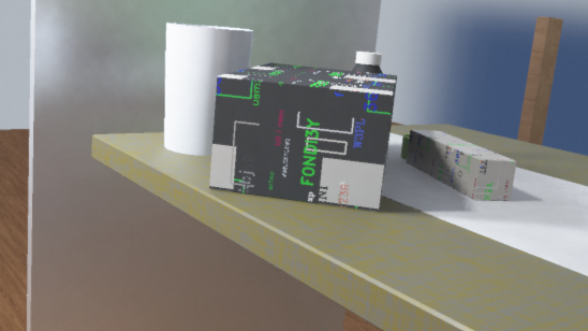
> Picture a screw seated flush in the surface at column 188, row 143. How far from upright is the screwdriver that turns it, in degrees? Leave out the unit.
87
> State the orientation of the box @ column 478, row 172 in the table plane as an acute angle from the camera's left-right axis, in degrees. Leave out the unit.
75
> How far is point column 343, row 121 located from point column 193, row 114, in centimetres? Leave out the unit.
22
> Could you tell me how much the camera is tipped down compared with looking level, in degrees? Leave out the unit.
12
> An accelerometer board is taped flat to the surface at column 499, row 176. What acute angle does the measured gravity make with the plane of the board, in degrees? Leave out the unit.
0
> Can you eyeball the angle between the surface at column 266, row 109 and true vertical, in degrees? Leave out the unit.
0
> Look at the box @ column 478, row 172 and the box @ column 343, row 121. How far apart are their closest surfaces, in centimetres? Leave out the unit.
2
